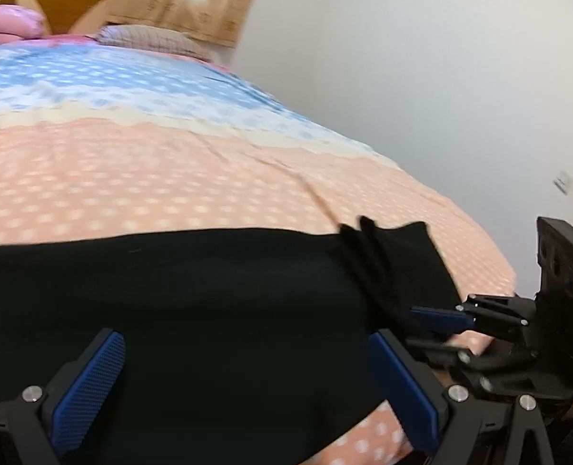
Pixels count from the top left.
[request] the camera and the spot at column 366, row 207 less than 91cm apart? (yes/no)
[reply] Yes.
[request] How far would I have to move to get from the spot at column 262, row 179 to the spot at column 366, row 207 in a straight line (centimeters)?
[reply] 14.4cm.
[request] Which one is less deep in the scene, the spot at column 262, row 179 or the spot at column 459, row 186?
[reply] The spot at column 262, row 179.
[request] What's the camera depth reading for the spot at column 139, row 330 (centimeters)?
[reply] 12.1cm.
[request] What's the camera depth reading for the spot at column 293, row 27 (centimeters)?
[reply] 181.9cm.
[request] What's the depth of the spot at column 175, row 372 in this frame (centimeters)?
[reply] 11.9cm.
